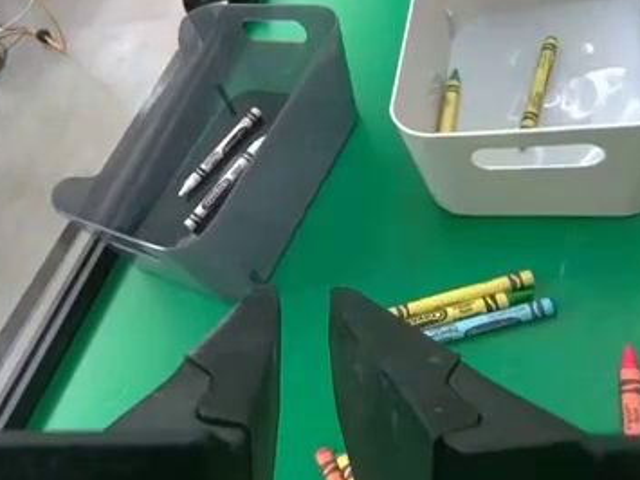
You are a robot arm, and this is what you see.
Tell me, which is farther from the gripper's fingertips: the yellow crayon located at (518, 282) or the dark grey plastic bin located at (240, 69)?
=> dark grey plastic bin
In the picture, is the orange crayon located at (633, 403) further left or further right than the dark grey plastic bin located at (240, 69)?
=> right
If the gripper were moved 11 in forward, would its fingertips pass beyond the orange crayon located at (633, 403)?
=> yes
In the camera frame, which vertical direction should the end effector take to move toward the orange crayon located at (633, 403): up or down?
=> down
